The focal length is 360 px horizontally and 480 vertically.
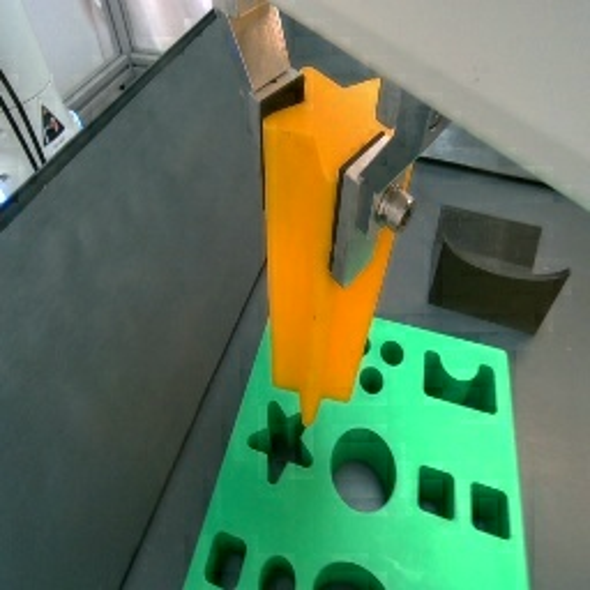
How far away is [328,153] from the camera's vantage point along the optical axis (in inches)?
4.94

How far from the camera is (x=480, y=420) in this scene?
30.6 cm

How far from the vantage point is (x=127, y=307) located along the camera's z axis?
343 millimetres

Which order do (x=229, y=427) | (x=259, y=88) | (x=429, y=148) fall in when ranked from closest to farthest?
(x=259, y=88) < (x=229, y=427) < (x=429, y=148)

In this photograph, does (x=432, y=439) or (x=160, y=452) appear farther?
(x=160, y=452)

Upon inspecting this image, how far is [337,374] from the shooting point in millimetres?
198

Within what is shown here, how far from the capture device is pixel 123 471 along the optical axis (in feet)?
1.030

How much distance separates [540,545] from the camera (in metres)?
0.300

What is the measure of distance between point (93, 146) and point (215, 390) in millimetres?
222

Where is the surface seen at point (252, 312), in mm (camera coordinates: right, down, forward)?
(-43, 13, 443)

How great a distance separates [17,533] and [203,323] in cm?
20.3

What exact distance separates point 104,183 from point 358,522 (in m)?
0.324

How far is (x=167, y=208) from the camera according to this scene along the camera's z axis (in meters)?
0.393

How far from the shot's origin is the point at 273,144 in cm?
12.9

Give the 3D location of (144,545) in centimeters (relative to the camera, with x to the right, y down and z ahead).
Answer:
(-12.7, 16.4, 31.5)

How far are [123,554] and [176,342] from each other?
0.148 m

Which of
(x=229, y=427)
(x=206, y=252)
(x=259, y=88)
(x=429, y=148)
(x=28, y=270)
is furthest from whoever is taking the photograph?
(x=429, y=148)

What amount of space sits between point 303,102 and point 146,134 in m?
0.309

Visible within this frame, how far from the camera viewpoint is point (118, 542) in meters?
0.301

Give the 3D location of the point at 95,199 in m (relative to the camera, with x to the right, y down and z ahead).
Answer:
(-0.184, -0.070, 0.342)

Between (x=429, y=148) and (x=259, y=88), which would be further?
(x=429, y=148)

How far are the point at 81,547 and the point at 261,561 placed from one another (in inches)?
5.73

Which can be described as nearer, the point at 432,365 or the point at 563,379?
the point at 432,365
